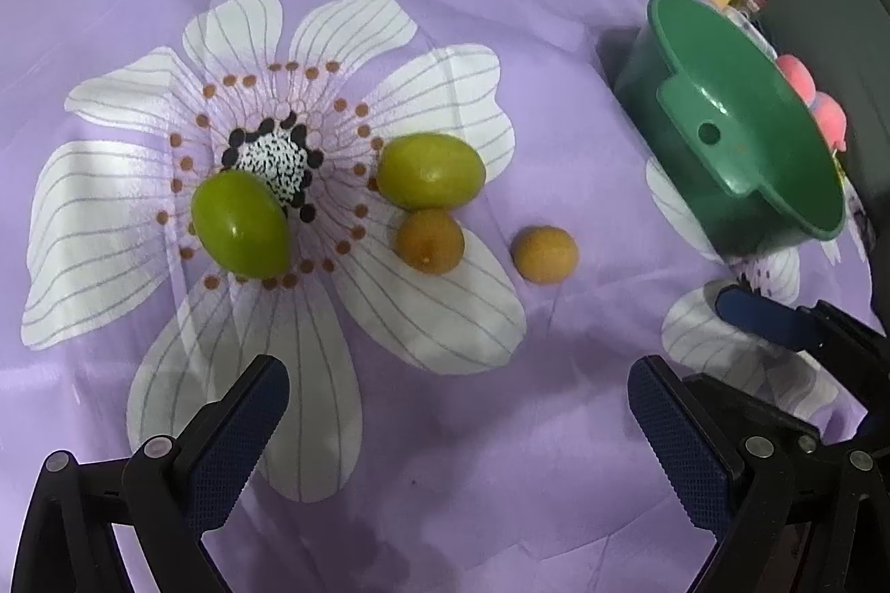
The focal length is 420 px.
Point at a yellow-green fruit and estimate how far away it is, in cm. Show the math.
Location: (423, 169)
Opposite edges: (377, 173), (484, 169)
Size in the image = √((484 - 377)² + (173 - 169)²) = 107 px
True size ≈ 4.5 cm
Depth = focal length · true size / size in the image = 420 · 4.5 / 107 = 17.7 cm
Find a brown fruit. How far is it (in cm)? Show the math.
Location: (427, 240)
Opposite edges: (406, 217), (455, 266)
Size in the image = √((455 - 406)² + (266 - 217)²) = 69 px
True size ≈ 2.7 cm
Depth = focal length · true size / size in the image = 420 · 2.7 / 69 = 16.4 cm
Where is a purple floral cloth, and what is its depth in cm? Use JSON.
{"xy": [457, 486], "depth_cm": 13.7}
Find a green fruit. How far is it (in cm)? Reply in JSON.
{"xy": [242, 227], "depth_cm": 13.0}
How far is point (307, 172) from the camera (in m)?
0.169
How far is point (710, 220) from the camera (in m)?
0.210
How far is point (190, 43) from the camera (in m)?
0.151
